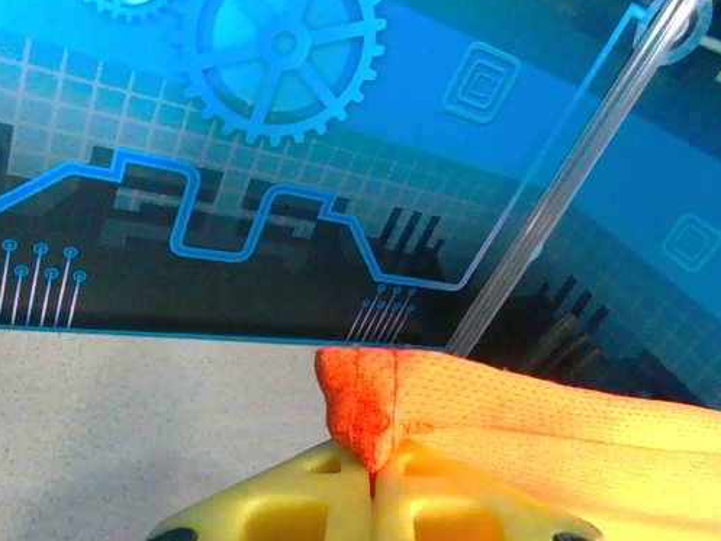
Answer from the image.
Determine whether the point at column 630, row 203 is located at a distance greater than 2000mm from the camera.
No

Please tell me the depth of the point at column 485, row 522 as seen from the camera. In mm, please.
70

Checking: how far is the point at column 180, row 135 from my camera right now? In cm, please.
76.3

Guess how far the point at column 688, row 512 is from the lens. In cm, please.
13.7

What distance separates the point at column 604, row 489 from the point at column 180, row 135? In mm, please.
741

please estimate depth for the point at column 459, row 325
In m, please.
1.258

